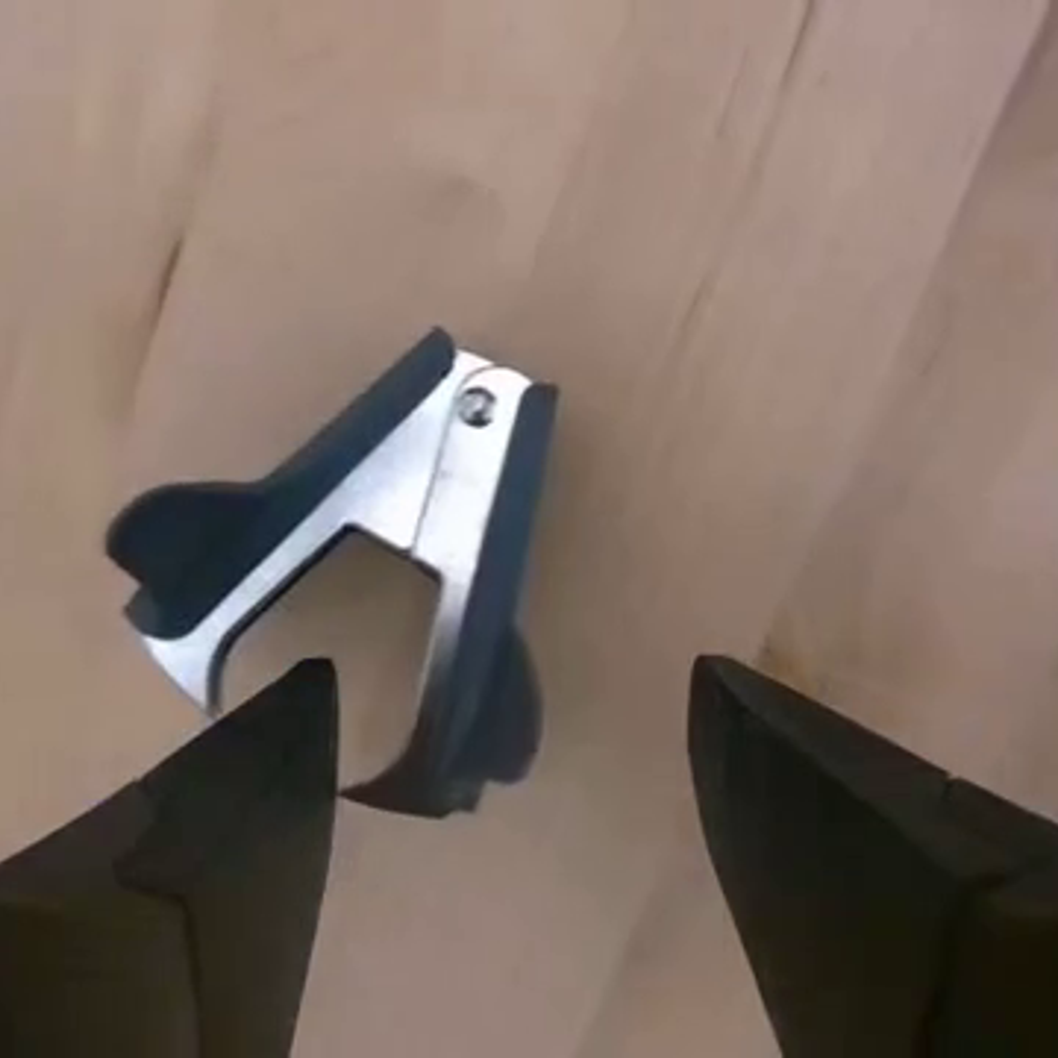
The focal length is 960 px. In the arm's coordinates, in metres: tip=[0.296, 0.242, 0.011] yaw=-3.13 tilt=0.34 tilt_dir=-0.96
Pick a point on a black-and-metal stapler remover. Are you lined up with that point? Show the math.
Black-and-metal stapler remover: at (462, 506)
Going straight down, the gripper lands at: (531, 692)
Gap right in the image ≈ -0.008 m
Gap up in the image ≈ 0.022 m
Image right, in the arm's axes = (cos(yaw), sin(yaw)) = (cos(-3.13), sin(-3.13)) = (-1.000, -0.012)
Image up, in the arm's axes = (-sin(yaw), cos(yaw)) = (0.012, -1.000)
Move = gap right × image right + gap up × image up = -0.008 × (-1.000, -0.012) + 0.022 × (0.012, -1.000) = (0.008, -0.022) m
New position = tip + move = (0.296, 0.242) + (0.008, -0.022) = (0.304, 0.220) m
Distance to move = √(0.008² + (-0.022)²) = 0.023 m
Lined up (within 0.02 m)? 0.023 ≥ 0.02, so no
